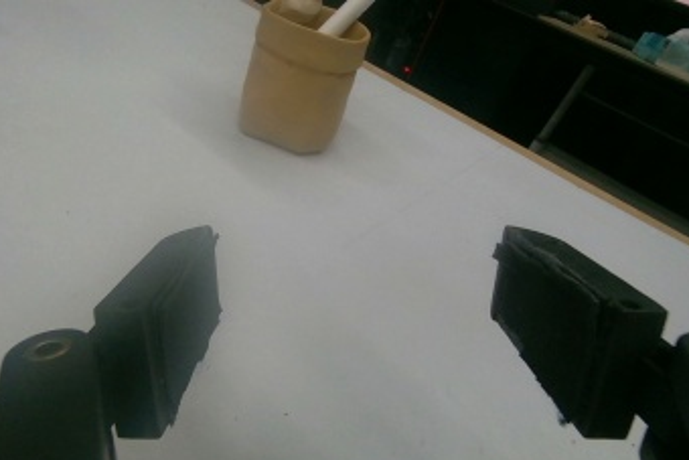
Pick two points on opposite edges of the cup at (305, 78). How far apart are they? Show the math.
Physical size ≈ 6.2 cm
Endpoints: (250, 62), (349, 91)
Apparent size = √((349 - 250)² + (91 - 62)²) = 103 px
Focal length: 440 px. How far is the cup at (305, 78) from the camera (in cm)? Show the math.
Distance = focal length × physical size / apparent size = 440 × 6.2 / 103 = 26.5 cm
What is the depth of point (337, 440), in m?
0.145
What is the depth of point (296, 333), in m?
0.175
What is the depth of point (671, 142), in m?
1.379
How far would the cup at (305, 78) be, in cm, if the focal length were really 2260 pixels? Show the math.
Distance = focal length × physical size / apparent size = 2260 × 6.2 / 103 = 136.0 cm
